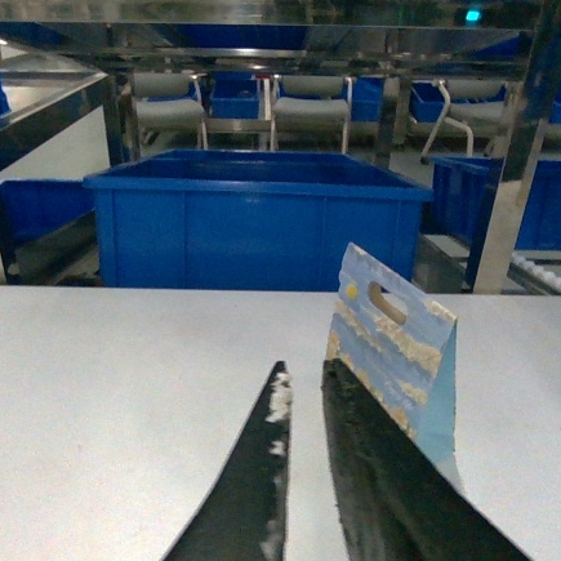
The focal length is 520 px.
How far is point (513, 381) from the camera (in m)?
0.521
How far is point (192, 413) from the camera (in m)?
0.479
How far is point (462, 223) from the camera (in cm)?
116.5
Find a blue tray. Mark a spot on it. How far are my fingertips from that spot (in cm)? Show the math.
Where the fingertips would meet: pixel (306, 379), depth: about 10.0 cm
Blue tray: pixel (179, 212), depth: about 71.1 cm
Ahead = object depth - fingertip depth = 71.1 - 10.0 = 61.1 cm
Right of the fingertips: about -12.1 cm
Down from the fingertips: about -9.2 cm
Distance = sqrt(ahead^2 + right^2 + down^2) = sqrt(61.1^2 + (-12.1)^2 + (-9.2)^2) = 63.0 cm
